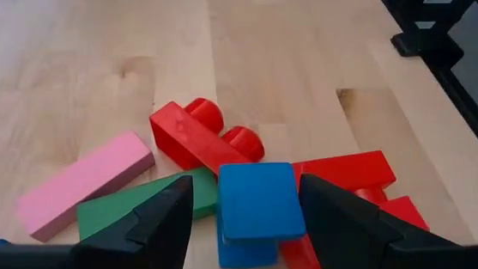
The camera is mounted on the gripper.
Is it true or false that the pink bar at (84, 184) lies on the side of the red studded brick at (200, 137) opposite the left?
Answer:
false
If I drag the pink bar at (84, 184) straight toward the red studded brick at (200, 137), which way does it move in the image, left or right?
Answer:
right
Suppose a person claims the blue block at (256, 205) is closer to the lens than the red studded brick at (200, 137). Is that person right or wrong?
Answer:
right
